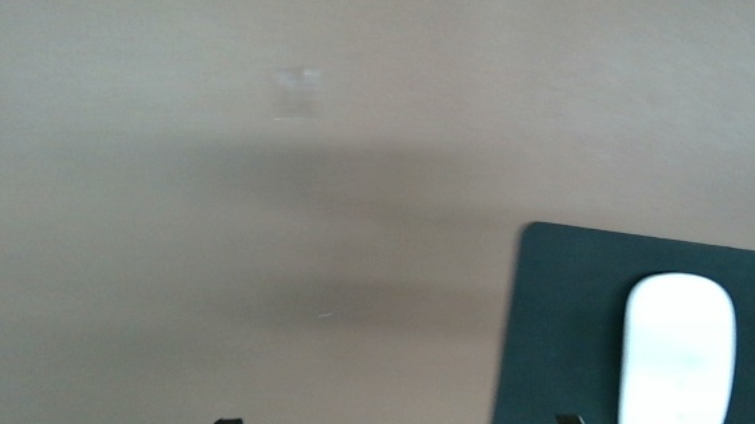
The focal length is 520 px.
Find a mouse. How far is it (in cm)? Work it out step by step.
Position in the image: (677, 362)
Edge pixels: (622, 359), (734, 367)
Span in the image = sqrt((734 - 622)^2 + (367 - 359)^2) = 112 px
True span: about 6.2 cm
Distance from the camera = focal length * true span / span in the image = 520 * 6.2 / 112 = 28.8 cm
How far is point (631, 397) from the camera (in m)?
0.300
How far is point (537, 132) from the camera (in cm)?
29.7
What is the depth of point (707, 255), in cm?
30.0
